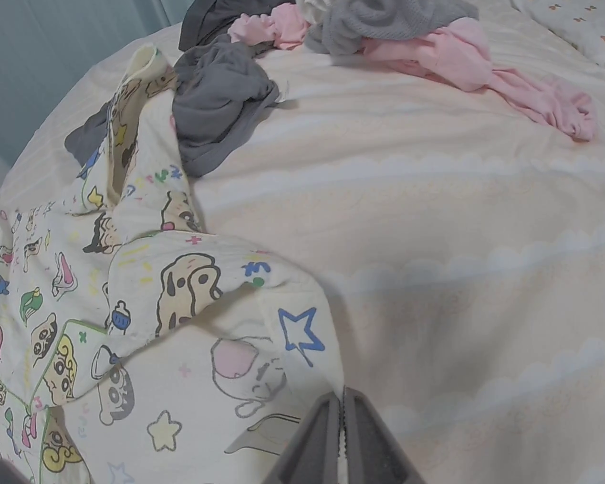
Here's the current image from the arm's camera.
Which one is more distant from the lens: the surface at <238, 140> or the surface at <179, 344>?
The surface at <238, 140>

Which one is more distant from the lens: the surface at <402, 356> or the surface at <161, 102>?
The surface at <161, 102>

Which one is more distant from the lens: the surface at <139, 233> or the surface at <246, 404>?
The surface at <139, 233>

Distance of the surface at <113, 328> from the lens? No need to be exact.
4in

Not the pixel distance, the real one: how far is the surface at <179, 344> from the surface at <238, 140>? No need to be exact.
7in

Quick check: how far is the surface at <246, 404> from the surface at <139, 233>? No need to be exact.
4in

Tell me how far it is between the surface at <402, 356> and the surface at <113, 328>. No need to be exact.
6in

